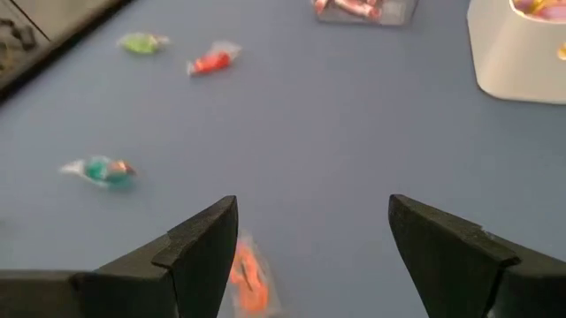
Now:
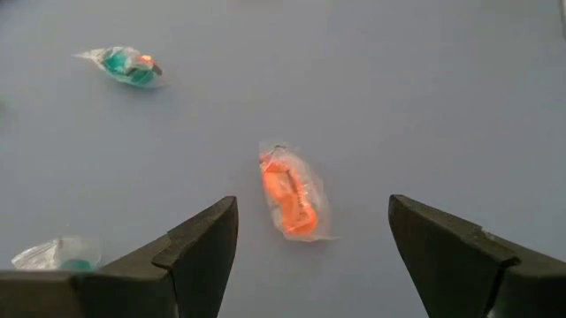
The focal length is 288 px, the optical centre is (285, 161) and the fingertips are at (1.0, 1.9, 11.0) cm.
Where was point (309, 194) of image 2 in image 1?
[258, 276]
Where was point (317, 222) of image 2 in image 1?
[266, 297]
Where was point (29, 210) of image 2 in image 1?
out of view
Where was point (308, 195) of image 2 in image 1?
[258, 276]
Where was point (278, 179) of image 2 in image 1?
[233, 266]
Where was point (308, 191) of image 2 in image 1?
[257, 273]
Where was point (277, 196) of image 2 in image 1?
[233, 282]
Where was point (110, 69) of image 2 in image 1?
[92, 177]
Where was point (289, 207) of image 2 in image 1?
[243, 290]
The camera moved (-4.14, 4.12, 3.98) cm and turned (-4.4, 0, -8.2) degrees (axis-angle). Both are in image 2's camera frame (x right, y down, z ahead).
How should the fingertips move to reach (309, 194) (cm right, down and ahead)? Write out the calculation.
Match in image 1: (258, 276)
Lens distortion: small
Corrected for the turn = (258, 276) rotated by (4.4, 0, 8.2) degrees = (245, 246)
Parallax in x = 245 − 309 = -64 px
Pixels from centre = 245 − 285 = -40 px
Depth = (focal length × move right − pixels from centre × move ahead) / parallax = (288 × (-4.14) − (-40) × 3.98) / (-64) = (-1192.32 − (-159.2)) / (-64) = -1033.12 / (-64) = 16.1 cm
Right of the camera = (x − centre x) × depth / focal length = (309 − 285) × 16.1 / 288 = 1.3 cm
Down from the camera = (y − centre y) × depth / focal length = (194 − 161) × 16.1 / 288 = 1.8 cm
From the fingertips = (right, down, depth) − fingertips = (1.3, 1.8, 16.1) − (1.0, 1.9, 11.0) = (0.3, -0.1, 5.1) cm
Would closing now pinch that exact spot? no
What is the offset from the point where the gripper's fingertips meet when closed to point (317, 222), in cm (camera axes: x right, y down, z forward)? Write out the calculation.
Match in image 1: (266, 297)
Lens distortion: small
Corrected for the turn = (266, 297) rotated by (4.4, 0, 8.2) degrees = (250, 267)
Parallax in x = 250 − 317 = -67 px
Pixels from centre = 250 − 285 = -35 px
Depth = (focal length × move right − pixels from centre × move ahead) / parallax = (288 × (-4.14) − (-35) × 3.98) / (-67) = (-1192.32 − (-139.3)) / (-67) = -1053.02 / (-67) = 15.7 cm
Right of the camera = (x − centre x) × depth / focal length = (317 − 285) × 15.7 / 288 = 1.7 cm
Down from the camera = (y − centre y) × depth / focal length = (222 − 161) × 15.7 / 288 = 3.3 cm
From the fingertips = (right, down, depth) − fingertips = (1.7, 3.3, 15.7) − (1.0, 1.9, 11.0) = (0.7, 1.4, 4.7) cm
Would closing now pinch that exact spot? no
